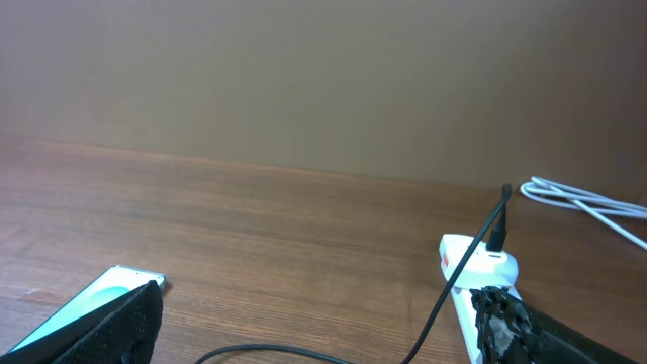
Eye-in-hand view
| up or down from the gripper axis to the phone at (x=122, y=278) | down |
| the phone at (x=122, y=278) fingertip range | 32.7 cm |
